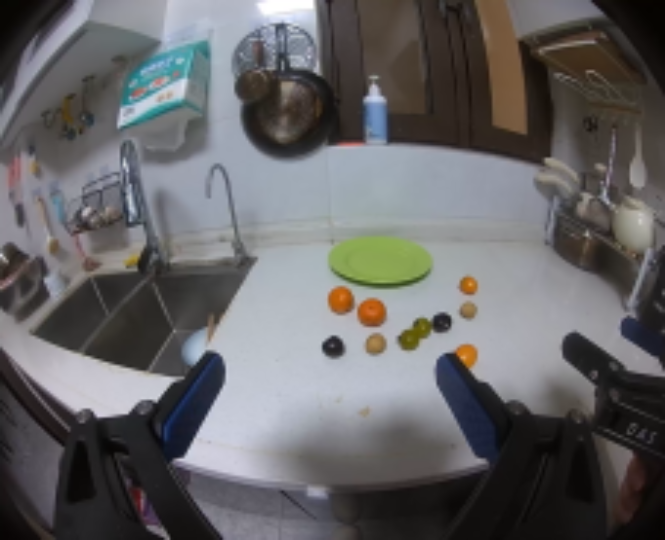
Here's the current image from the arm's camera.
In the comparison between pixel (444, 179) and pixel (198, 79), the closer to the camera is pixel (198, 79).
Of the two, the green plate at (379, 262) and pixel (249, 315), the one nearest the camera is pixel (249, 315).
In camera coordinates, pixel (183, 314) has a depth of 65.8 cm.
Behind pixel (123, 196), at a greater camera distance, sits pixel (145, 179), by 22.1 cm.
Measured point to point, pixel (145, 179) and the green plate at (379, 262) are 71.2 cm apart.
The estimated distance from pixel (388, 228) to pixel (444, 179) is 20.1 cm.
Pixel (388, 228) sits 63.6 cm from the camera.
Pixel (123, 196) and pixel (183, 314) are 40.1 cm apart.
